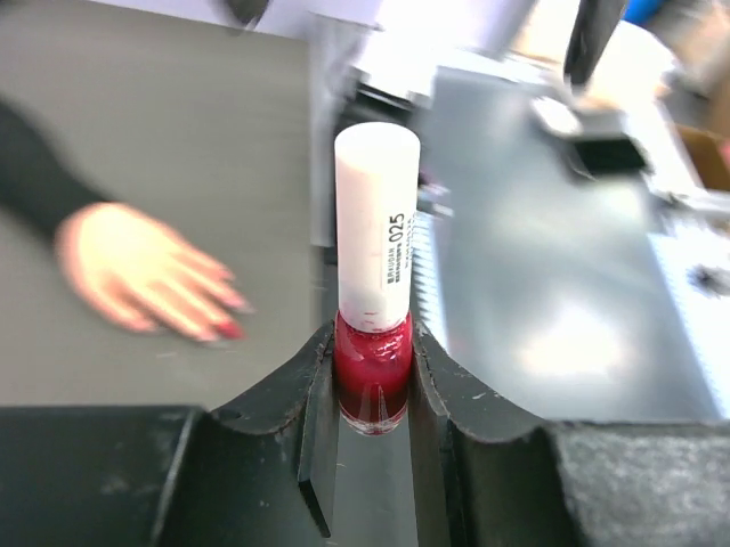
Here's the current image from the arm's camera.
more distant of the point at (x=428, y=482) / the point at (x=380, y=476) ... the point at (x=380, y=476)
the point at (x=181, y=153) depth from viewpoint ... 488 millimeters
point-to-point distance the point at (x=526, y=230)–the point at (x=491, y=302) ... 124 millimeters
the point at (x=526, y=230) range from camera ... 562 millimeters
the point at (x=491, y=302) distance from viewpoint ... 498 millimeters
